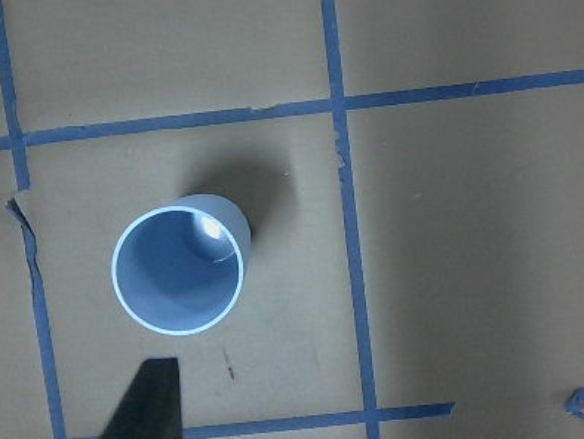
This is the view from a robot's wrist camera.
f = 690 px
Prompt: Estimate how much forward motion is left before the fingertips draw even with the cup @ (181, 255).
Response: 337 millimetres ahead.

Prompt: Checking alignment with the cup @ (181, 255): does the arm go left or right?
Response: Left, that's it.

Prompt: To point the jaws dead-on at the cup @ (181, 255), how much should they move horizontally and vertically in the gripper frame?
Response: Shift 123 millimetres left and 72 millimetres down.

